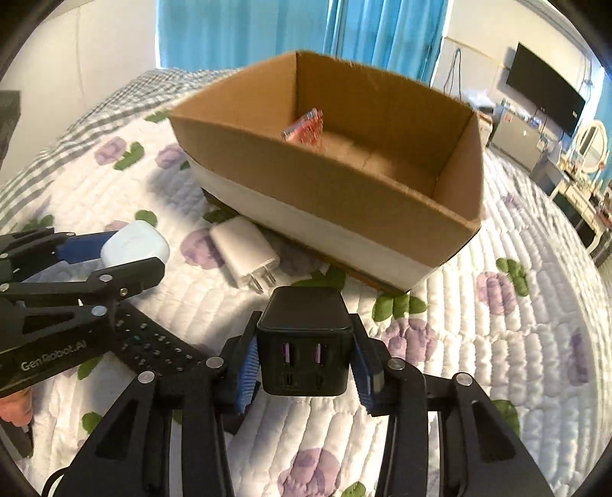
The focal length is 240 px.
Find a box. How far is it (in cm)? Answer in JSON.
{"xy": [344, 199], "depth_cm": 11.5}
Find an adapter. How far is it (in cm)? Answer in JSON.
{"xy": [244, 254], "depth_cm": 17.3}
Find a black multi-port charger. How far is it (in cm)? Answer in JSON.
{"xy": [303, 344], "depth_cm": 9.1}
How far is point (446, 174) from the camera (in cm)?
20.4
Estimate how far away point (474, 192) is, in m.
0.11
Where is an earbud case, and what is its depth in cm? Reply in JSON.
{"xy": [134, 246], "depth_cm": 12.6}
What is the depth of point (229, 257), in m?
0.17
